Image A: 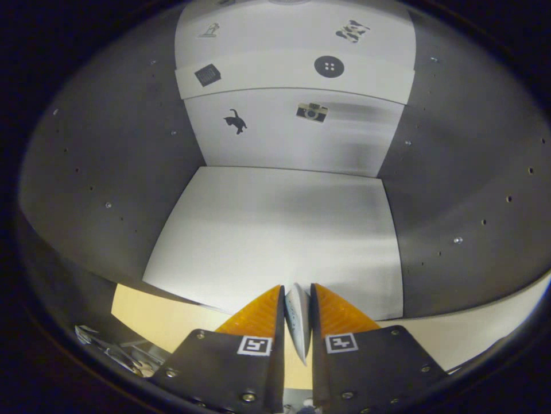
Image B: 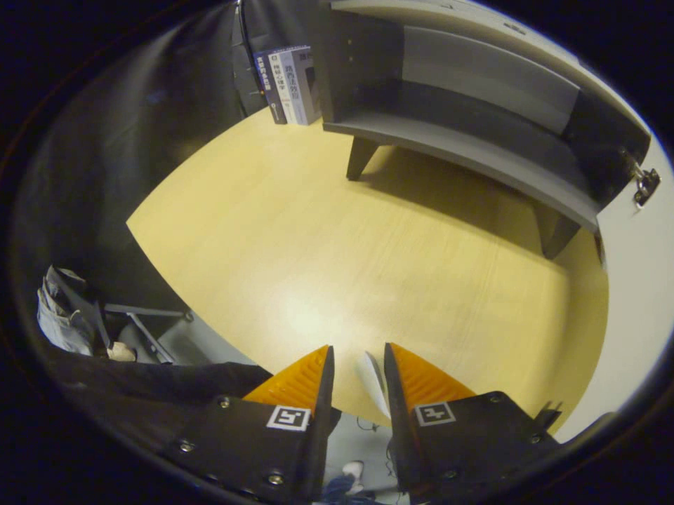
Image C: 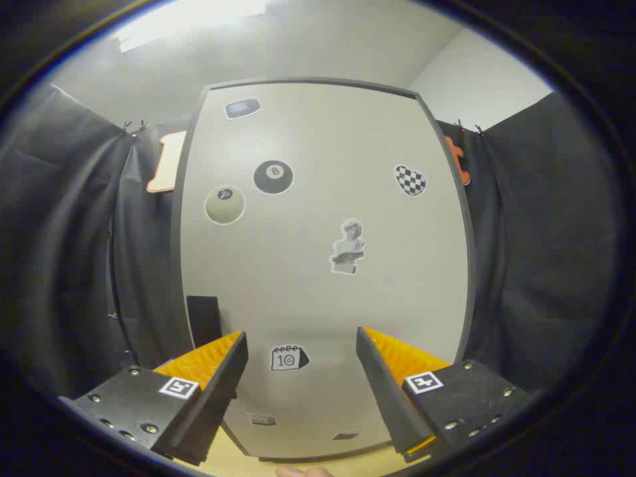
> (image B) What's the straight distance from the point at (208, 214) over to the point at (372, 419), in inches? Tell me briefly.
My estimate is 15.9 inches.
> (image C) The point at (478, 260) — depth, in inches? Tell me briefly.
About 34.0 inches from the camera.
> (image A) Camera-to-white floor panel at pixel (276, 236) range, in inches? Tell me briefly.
Close to 10.1 inches.
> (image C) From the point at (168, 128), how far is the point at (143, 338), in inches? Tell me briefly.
It's about 39.9 inches.
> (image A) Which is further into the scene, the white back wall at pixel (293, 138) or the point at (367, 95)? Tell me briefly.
The white back wall at pixel (293, 138) is more distant.
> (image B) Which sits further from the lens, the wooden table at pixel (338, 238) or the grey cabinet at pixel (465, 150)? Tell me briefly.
The wooden table is farther.
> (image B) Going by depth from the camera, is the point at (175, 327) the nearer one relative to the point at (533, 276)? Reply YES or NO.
NO.
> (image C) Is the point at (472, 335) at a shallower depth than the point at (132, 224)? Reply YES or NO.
NO.
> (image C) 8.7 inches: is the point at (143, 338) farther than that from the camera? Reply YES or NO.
YES.
